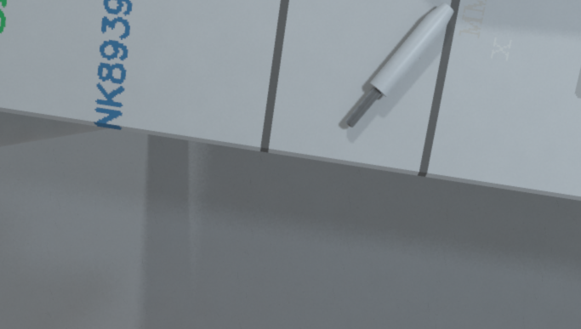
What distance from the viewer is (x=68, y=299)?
119.2cm

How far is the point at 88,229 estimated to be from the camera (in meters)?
1.161

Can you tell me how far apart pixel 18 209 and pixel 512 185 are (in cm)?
122.6

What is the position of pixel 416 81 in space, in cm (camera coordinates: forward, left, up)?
(18.8, -5.0, 3.3)

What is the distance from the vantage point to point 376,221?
3.644 feet

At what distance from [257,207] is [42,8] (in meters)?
0.946

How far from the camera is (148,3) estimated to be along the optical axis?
19.1 cm

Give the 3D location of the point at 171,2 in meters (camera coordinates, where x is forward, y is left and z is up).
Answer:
(0.190, 0.047, 0.064)

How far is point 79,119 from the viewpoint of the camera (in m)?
0.200

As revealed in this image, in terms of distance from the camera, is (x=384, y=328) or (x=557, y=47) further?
(x=384, y=328)

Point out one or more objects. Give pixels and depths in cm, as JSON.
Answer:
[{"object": "plug", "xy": [404, 59], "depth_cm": 17.9}]

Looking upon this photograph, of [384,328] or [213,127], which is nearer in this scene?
[213,127]

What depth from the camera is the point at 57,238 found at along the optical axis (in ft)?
3.838

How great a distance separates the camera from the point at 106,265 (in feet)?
3.845

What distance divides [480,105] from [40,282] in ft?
4.109

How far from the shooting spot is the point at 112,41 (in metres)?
0.194

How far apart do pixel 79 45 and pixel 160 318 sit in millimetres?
1101
